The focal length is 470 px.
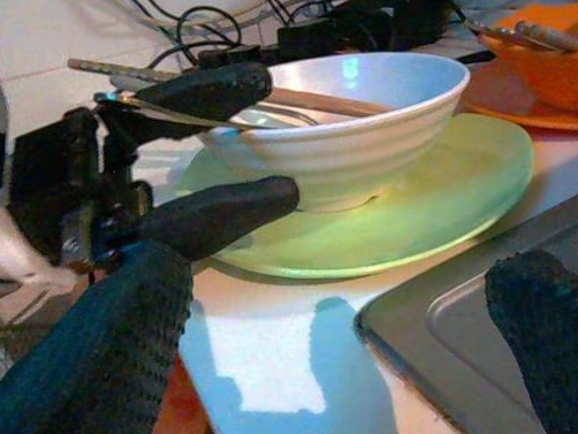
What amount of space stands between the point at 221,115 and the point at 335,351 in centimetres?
11.4

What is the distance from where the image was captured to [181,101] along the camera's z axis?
0.672 feet

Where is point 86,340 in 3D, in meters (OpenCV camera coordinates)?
(-0.029, 0.017, 0.066)

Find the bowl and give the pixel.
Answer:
(342, 113)

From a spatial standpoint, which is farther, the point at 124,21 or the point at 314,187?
the point at 124,21

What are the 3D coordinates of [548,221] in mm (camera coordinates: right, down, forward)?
(130, 2, 224)

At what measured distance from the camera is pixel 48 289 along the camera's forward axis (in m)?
0.191

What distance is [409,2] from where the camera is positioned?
2.051 ft

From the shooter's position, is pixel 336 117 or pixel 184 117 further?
pixel 336 117

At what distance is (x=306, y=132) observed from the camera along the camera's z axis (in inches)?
7.66

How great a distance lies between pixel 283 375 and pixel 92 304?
114 mm

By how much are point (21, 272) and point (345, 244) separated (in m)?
0.136

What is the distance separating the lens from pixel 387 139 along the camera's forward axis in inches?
8.13

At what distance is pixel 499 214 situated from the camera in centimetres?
21.4

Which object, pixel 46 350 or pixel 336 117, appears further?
pixel 336 117

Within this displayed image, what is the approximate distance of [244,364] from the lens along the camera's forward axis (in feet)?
0.602

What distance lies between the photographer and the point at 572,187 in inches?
9.96

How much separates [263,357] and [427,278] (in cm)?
7.9
